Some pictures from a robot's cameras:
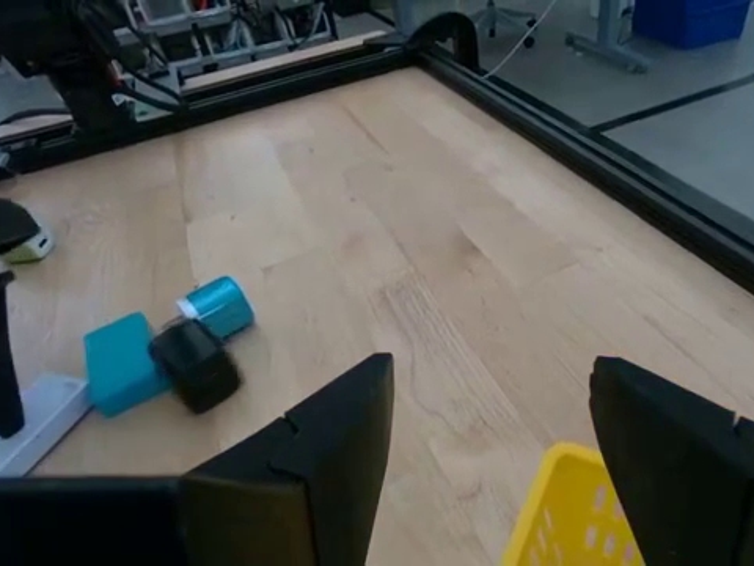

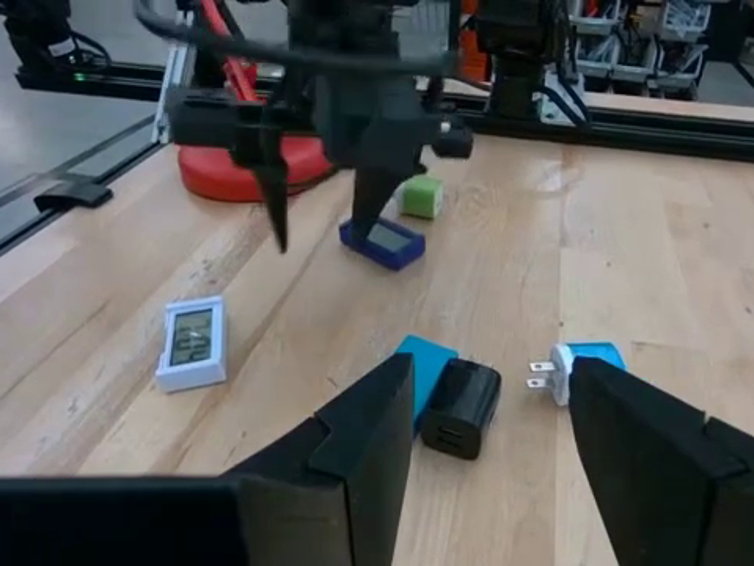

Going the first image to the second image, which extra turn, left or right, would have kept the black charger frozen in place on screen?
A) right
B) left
A
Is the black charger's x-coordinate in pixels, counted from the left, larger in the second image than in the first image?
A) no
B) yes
B
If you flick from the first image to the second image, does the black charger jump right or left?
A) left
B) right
B
